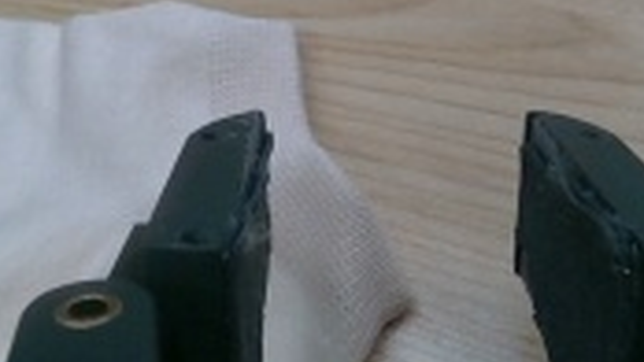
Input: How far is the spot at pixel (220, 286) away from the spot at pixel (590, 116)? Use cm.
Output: Approx. 9 centimeters
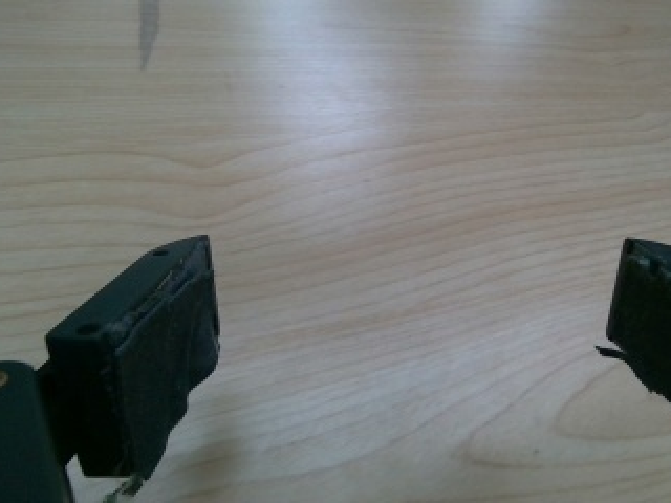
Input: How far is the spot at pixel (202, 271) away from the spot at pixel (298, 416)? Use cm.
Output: Approx. 5 centimeters
